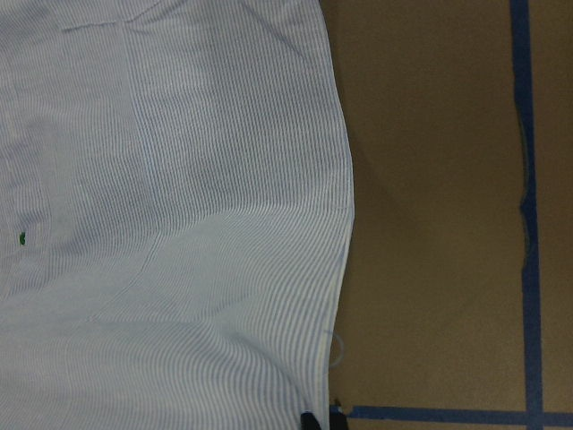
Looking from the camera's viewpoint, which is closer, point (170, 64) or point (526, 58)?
point (526, 58)

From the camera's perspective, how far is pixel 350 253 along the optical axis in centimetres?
28.2

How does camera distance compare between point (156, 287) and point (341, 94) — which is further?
point (156, 287)

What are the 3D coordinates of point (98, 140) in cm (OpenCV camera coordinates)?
(-14.2, -5.5, 30.9)

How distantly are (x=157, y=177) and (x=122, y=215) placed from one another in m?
0.04

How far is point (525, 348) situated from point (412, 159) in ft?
0.46

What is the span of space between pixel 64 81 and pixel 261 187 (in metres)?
0.17

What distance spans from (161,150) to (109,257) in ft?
0.31

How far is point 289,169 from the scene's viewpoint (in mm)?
281

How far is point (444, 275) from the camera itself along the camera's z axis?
0.886ft

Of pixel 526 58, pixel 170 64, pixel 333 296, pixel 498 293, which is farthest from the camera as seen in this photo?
pixel 170 64

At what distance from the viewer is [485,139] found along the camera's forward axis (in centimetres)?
25.2

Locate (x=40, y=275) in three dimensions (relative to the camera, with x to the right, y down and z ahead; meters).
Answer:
(-0.201, 0.050, 0.336)

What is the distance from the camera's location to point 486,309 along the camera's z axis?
0.27 meters

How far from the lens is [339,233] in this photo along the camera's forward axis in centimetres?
26.5

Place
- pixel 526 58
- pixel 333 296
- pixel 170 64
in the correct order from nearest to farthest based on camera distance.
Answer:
pixel 333 296 < pixel 526 58 < pixel 170 64

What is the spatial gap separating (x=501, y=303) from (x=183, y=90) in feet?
0.84

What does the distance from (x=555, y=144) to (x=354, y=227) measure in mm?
129

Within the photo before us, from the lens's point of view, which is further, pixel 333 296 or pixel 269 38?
pixel 269 38

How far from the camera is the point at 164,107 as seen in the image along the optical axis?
11.58 inches

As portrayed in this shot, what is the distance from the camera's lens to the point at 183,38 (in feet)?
0.93

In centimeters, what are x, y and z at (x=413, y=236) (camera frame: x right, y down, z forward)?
(8.2, 1.5, 27.1)

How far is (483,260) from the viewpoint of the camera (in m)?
0.26
